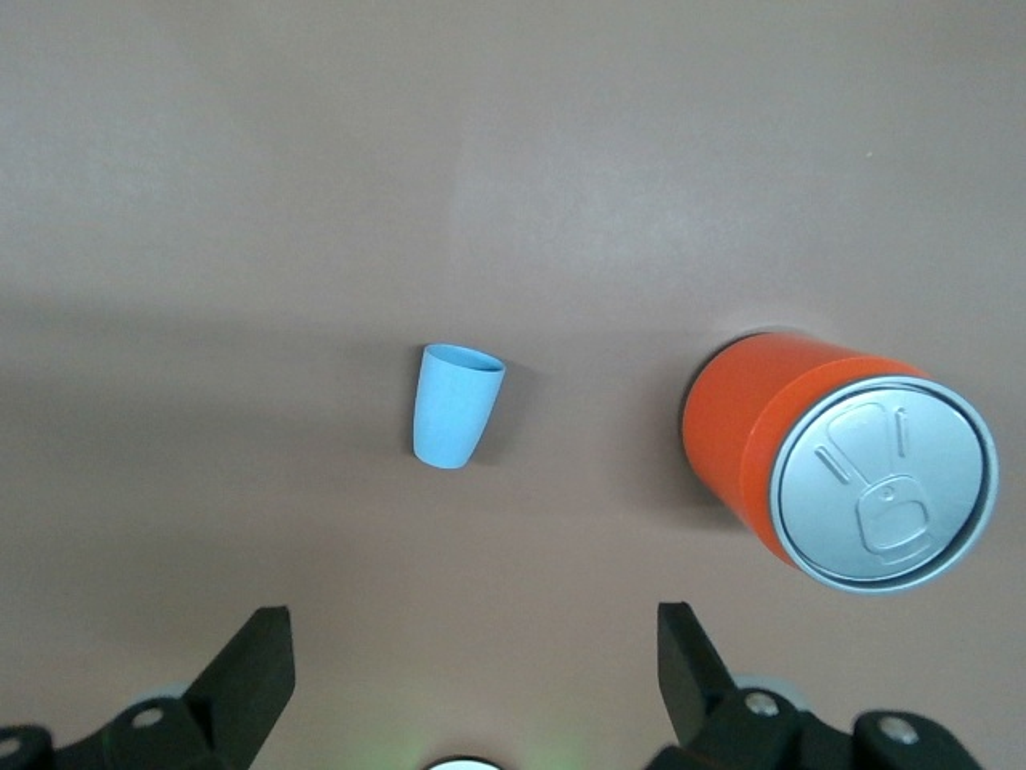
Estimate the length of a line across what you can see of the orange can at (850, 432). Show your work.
Real span ≈ 16.8 cm
Edges: (779, 557), (893, 360)
Span in the image = sqrt((893 - 779)^2 + (557 - 360)^2) = 228 px
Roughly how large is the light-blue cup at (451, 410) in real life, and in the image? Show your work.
Real span ≈ 12.0 cm
Edges: (438, 467), (467, 349)
Span in the image = sqrt((467 - 438)^2 + (467 - 349)^2) = 122 px
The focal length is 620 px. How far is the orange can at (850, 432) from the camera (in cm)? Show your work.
Depth = focal length * real span / span in the image = 620 * 16.8 / 228 = 45.7 cm
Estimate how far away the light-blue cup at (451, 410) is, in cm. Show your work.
Depth = focal length * real span / span in the image = 620 * 12.0 / 122 = 61.0 cm
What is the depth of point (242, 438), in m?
0.641
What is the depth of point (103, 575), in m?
0.668
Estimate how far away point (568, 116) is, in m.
0.581
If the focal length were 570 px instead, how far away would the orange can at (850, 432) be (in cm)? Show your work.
Depth = focal length * real span / span in the image = 570 * 16.8 / 228 = 42.0 cm
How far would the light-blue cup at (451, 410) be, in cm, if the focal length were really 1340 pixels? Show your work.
Depth = focal length * real span / span in the image = 1340 * 12.0 / 122 = 131.8 cm
